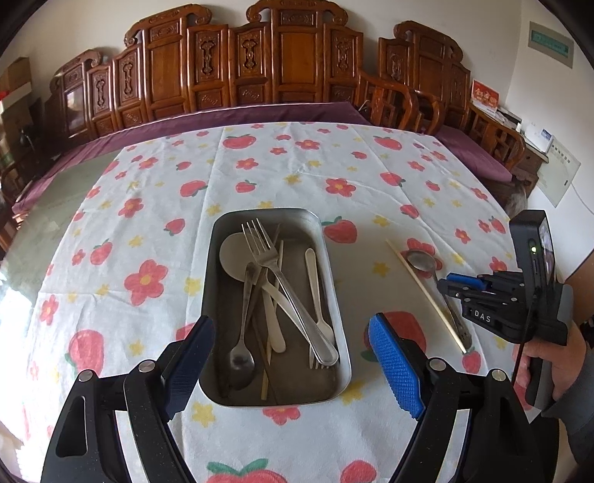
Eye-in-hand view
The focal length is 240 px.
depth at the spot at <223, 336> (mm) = 227
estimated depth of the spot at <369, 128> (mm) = 627
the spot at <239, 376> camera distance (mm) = 199
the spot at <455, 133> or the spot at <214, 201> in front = spot at <214, 201>
